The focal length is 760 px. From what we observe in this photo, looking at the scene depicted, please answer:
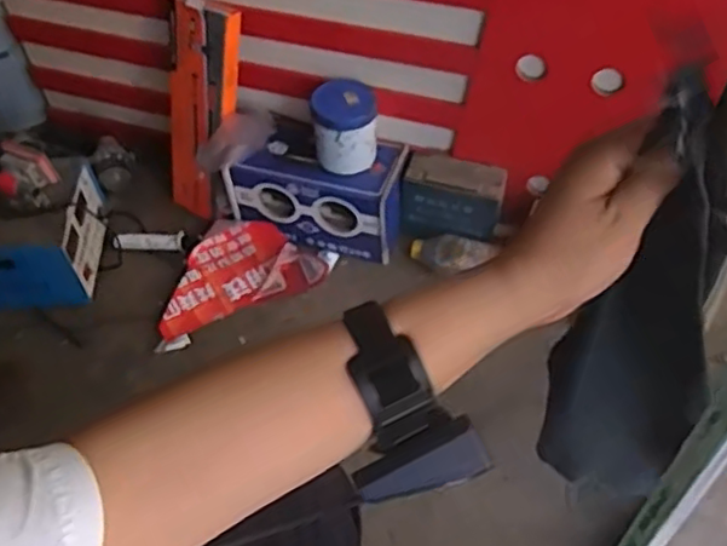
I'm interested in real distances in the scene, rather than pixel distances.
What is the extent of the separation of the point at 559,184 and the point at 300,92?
1.140 meters

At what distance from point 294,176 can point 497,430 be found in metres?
0.599

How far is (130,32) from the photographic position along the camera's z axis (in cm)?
152.4

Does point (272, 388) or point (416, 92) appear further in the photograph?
point (416, 92)

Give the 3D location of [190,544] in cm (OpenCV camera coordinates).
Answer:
(-8.8, 13.7, 38.4)

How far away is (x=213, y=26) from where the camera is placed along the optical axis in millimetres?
1364

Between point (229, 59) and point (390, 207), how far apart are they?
39.6 centimetres

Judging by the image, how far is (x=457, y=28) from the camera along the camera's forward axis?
1.245 m

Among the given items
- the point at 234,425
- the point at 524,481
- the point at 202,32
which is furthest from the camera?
the point at 202,32

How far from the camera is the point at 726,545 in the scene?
1.181 metres

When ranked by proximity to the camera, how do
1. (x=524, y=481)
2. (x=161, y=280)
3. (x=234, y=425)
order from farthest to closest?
(x=161, y=280), (x=524, y=481), (x=234, y=425)

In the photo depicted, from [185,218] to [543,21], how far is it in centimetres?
78.8

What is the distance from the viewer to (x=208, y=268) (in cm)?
152.3

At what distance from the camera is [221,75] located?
4.571ft

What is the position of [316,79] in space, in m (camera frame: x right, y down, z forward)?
(-0.088, -0.361, 1.424)

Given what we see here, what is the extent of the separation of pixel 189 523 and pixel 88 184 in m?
1.246

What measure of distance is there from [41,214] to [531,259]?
3.969 feet

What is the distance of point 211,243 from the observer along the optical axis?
1.525m

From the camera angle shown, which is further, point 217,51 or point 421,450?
point 217,51

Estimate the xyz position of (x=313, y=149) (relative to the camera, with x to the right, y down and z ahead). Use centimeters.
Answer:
(-9.5, -23.6, 146.2)

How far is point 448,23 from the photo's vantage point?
4.111 feet

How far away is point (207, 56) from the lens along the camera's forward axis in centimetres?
139.5

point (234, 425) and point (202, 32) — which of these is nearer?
point (234, 425)
